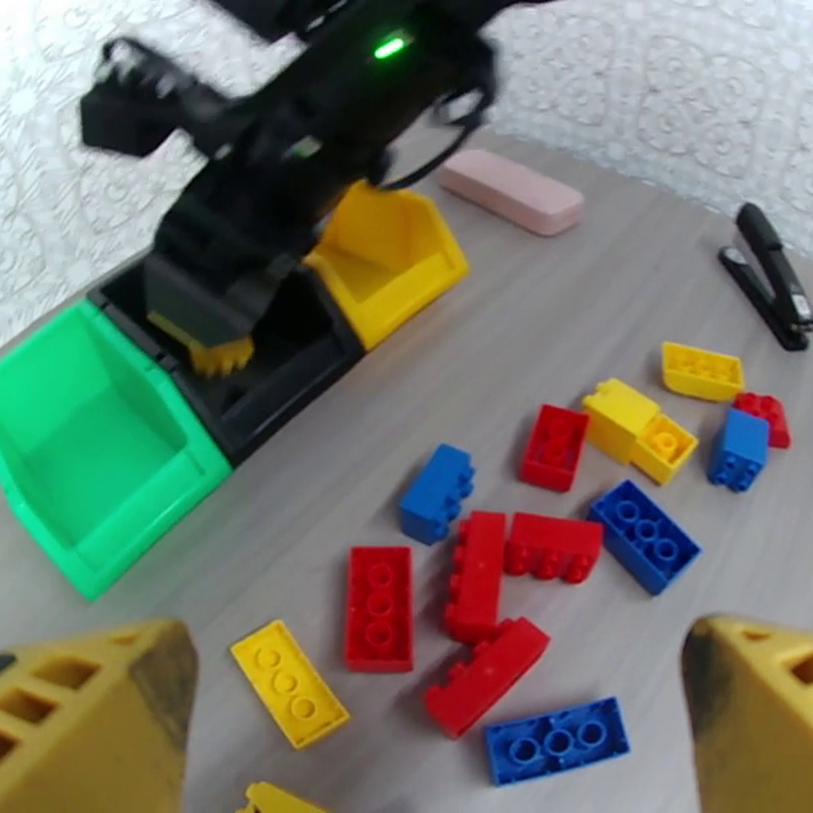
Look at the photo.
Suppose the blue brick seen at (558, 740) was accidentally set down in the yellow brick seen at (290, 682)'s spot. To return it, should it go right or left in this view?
Right.
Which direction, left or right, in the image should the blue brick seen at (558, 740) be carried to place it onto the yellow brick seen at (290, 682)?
Left.
